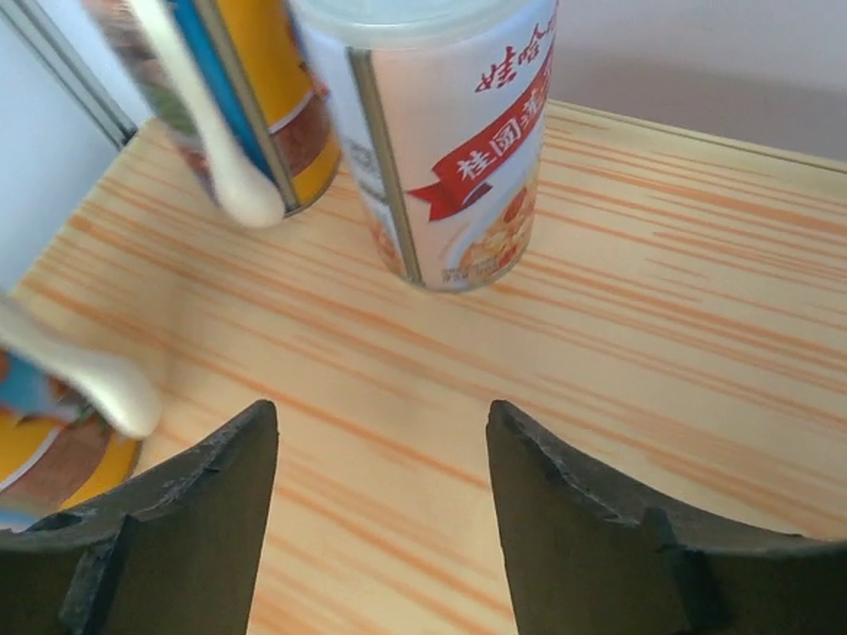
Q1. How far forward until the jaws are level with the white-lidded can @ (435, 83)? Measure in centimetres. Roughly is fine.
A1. 5

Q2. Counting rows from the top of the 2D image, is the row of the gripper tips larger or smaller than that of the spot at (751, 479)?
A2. smaller

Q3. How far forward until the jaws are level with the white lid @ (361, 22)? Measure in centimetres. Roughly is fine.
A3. 5

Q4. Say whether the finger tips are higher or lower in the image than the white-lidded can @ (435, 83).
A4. lower

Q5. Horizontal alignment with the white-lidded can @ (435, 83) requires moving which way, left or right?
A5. right

